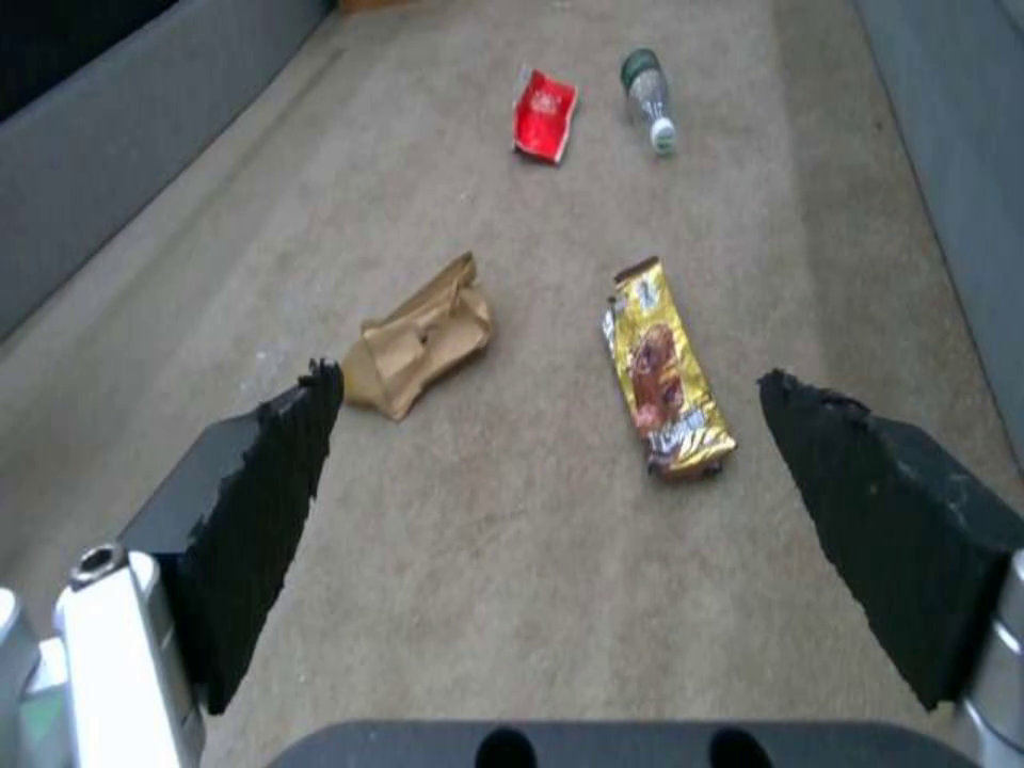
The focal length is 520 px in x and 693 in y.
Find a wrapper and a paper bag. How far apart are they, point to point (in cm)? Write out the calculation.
Wrapper: pixel (668, 369), depth ≈ 49.3 cm
Paper bag: pixel (422, 339), depth ≈ 54.8 cm
Difference in the image plane ≈ 24.3 cm
Depth difference = 54.8 − 49.3 = 5.5 cm
Total distance = √(difference in the image plane² + depth difference²) = √(24.3² + 5.5²) = 24.9 cm
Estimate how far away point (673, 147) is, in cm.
72.7
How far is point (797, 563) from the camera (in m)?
0.381
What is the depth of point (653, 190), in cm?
68.2
